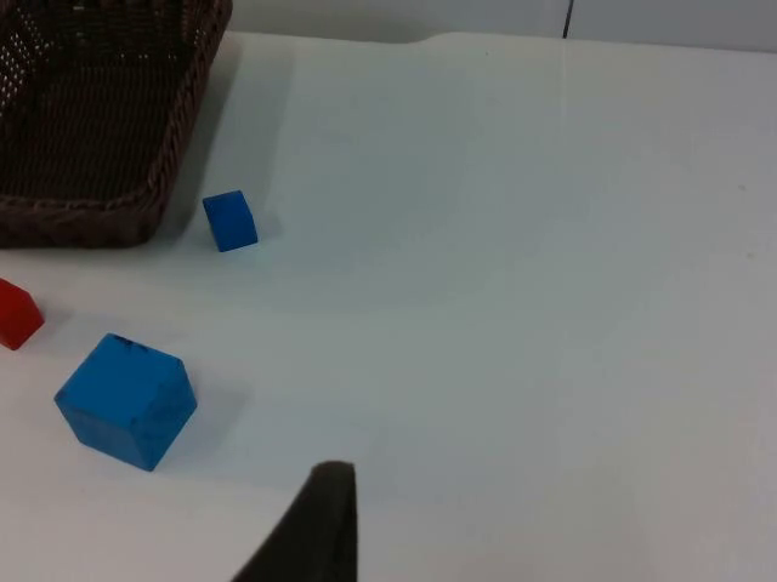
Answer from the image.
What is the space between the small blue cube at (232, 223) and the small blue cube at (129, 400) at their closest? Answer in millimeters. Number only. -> 121
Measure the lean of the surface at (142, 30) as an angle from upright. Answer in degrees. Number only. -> 6
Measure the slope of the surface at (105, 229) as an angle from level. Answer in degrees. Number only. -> 71
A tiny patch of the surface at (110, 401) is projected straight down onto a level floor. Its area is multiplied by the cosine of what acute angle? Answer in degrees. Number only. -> 2
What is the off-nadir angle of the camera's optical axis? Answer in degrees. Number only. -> 41
